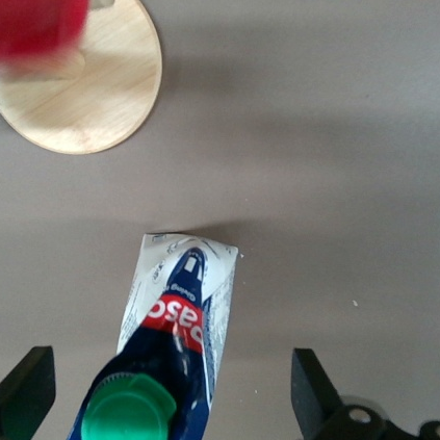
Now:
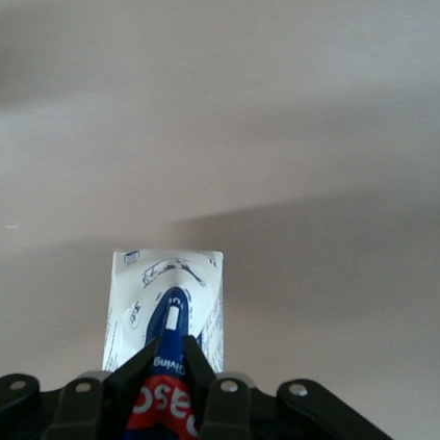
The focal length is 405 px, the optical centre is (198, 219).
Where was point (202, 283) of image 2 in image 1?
moved
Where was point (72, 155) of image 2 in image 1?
[332, 190]
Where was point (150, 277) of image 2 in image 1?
moved
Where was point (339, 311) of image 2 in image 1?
out of view
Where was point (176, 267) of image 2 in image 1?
moved
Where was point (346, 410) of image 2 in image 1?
on the gripper
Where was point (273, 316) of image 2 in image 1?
out of view
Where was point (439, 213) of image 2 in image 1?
out of view
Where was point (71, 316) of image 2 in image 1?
[270, 367]
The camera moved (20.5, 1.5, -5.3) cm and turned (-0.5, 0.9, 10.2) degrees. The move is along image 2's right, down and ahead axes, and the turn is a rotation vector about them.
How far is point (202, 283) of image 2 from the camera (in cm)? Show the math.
In image 1: it moved, so can't triangulate
Estimated depth: about 19.6 cm
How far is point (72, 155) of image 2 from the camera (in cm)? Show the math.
In image 1: (332, 190)
Lens distortion: small
With the camera's turn undone = (332, 190) rotated by (0.5, -0.9, -10.2) degrees = (318, 164)
Parallax in x = 318 - 72 = 246 px
Pixels from centre = 318 - 198 = 120 px
Depth = (focal length * move right - pixels from centre * move ahead) / parallax = (405 * 20.5 - 120 * (-5.3)) / 246 = (8302.5 - (-636)) / 246 = 8938.5 / 246 = 36.3 cm
